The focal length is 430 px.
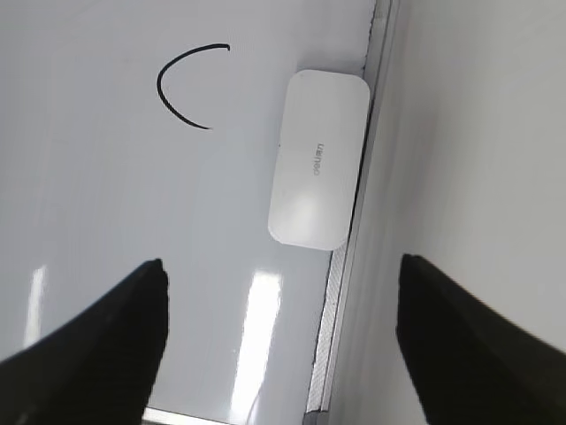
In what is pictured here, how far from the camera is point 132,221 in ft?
1.214

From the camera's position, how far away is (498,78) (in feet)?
1.137

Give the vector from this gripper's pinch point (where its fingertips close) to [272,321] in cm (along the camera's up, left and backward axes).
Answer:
(-7.7, 0.9, -23.6)

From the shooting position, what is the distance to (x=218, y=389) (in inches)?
14.26

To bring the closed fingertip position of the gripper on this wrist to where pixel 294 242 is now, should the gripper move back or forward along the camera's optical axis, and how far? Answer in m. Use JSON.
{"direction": "forward", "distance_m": 0.223}

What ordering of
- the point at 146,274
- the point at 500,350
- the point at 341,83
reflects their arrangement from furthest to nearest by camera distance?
the point at 341,83, the point at 146,274, the point at 500,350

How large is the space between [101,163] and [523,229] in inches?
13.79

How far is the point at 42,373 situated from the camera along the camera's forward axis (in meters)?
0.069

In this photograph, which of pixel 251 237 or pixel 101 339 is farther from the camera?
pixel 251 237

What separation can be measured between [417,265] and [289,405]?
29.0 cm

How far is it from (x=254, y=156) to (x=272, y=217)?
54 millimetres

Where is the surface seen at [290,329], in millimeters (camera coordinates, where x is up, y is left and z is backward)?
(-109, -4, -356)

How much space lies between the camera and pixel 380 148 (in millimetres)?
355

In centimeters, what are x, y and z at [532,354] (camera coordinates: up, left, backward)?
(-2.7, -4.2, -7.4)

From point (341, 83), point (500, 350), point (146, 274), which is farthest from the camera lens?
point (341, 83)

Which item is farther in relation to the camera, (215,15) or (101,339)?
(215,15)

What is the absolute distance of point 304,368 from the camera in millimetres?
355

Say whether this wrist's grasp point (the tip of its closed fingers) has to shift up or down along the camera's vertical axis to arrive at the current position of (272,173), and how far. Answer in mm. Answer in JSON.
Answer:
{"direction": "up", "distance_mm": 44}

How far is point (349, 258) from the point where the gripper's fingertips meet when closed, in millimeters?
238

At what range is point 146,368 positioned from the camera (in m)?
0.104

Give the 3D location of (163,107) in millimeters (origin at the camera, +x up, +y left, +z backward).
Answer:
(75, 103, -367)

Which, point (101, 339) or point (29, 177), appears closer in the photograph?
point (101, 339)

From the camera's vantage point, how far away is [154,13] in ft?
1.202

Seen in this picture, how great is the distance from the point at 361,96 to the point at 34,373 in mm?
315

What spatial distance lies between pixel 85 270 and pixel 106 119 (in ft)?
0.426

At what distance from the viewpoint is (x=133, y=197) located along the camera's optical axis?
0.370 meters
